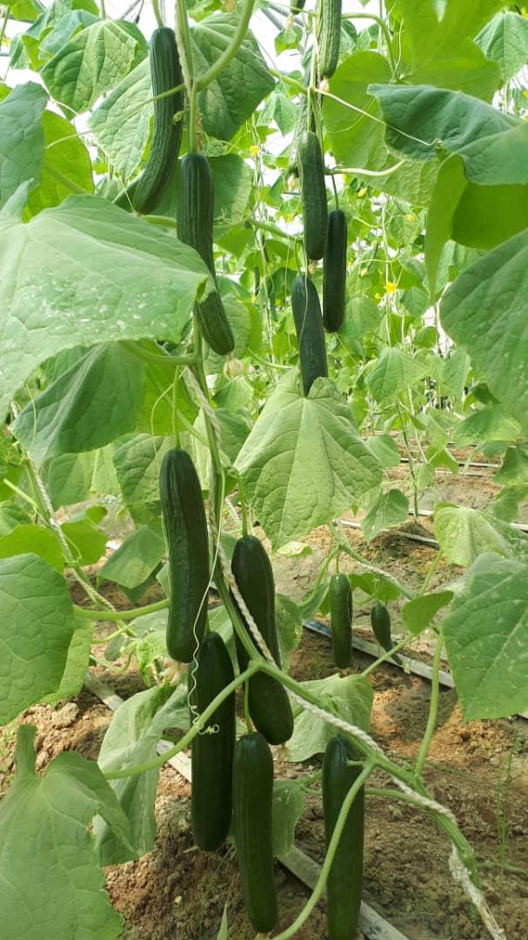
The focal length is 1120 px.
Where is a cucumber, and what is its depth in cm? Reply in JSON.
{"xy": [213, 748], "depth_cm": 84.0}
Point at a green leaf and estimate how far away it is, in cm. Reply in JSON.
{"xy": [131, 753], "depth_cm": 93.9}
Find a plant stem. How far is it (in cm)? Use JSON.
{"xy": [191, 729], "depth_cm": 77.8}
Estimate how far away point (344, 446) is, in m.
0.848
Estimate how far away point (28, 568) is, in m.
0.766
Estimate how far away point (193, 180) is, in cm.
76.0
